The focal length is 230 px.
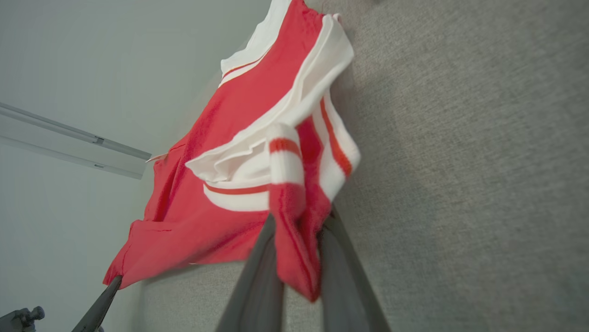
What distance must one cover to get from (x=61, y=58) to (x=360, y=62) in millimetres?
918

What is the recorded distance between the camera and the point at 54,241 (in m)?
0.70

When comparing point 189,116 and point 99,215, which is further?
point 99,215

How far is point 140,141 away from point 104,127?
13.6cm

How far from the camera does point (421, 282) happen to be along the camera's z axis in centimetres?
9.8

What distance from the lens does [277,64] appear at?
0.634ft

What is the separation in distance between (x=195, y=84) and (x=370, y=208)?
797 mm

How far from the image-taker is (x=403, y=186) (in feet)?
0.36

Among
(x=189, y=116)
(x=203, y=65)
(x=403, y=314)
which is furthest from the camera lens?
(x=203, y=65)

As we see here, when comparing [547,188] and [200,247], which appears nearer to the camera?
[547,188]

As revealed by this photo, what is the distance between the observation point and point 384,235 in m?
0.11

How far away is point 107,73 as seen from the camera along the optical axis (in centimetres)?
69.5

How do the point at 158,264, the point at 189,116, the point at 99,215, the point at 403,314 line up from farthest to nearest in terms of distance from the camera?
the point at 99,215, the point at 189,116, the point at 158,264, the point at 403,314

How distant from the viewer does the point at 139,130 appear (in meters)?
0.91

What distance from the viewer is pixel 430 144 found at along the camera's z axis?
107 millimetres

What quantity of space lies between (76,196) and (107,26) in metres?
0.61

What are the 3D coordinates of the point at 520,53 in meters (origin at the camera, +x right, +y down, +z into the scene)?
(0.095, -0.047, 0.089)

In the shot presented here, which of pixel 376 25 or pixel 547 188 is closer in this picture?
pixel 547 188

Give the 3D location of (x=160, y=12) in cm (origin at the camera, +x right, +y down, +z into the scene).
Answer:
(-34.8, -40.0, 57.1)

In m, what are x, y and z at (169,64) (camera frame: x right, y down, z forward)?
(-0.388, -0.316, 0.692)

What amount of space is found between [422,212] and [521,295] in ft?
0.14

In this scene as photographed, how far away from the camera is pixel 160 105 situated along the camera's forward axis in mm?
820
